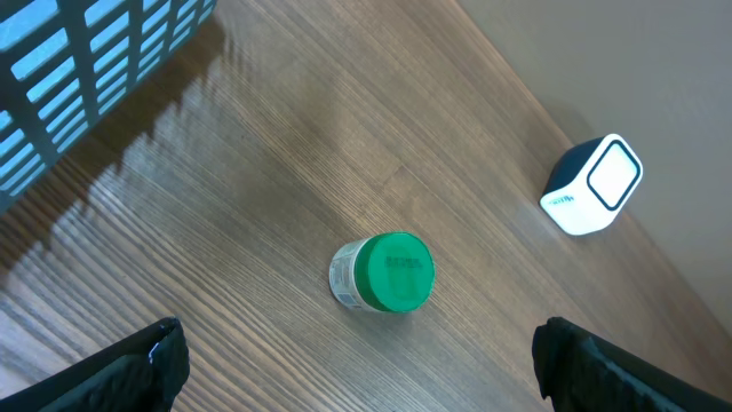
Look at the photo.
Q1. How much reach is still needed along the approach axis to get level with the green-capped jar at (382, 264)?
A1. About 175 mm.

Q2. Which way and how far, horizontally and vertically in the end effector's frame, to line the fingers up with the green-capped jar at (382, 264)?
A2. Right: 13 mm, down: 100 mm.

